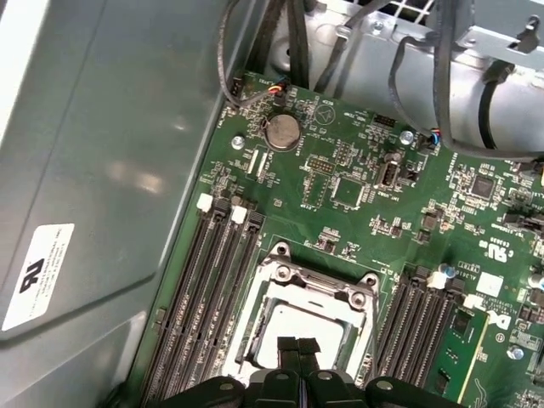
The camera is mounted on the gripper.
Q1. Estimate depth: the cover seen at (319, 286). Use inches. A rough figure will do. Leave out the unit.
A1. 8

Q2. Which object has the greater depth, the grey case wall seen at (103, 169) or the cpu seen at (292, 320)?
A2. cpu

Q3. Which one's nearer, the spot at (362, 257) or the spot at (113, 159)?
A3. spot at (113, 159)

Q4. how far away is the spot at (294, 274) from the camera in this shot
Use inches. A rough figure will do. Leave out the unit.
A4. 8

